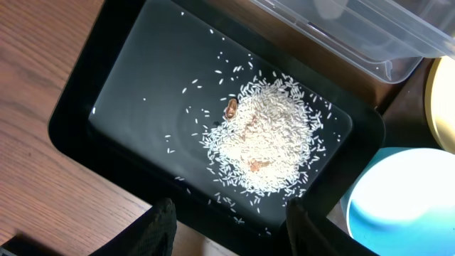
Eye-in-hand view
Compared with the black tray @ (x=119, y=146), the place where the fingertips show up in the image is lower.
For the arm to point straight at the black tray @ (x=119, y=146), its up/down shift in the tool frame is 6 centimeters down.
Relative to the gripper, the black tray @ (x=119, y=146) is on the left.
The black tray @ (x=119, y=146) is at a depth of 26 centimeters.
